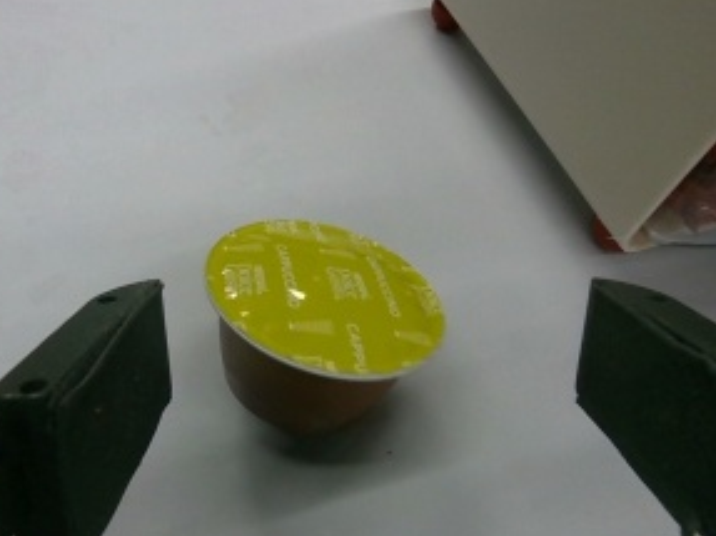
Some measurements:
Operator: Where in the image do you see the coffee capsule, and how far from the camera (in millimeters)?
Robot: 325,302, 113 mm
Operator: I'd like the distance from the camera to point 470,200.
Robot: 184 mm.
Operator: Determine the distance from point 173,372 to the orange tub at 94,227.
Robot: I can't find the orange tub in this picture.
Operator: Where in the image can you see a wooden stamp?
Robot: I can't see the wooden stamp here.
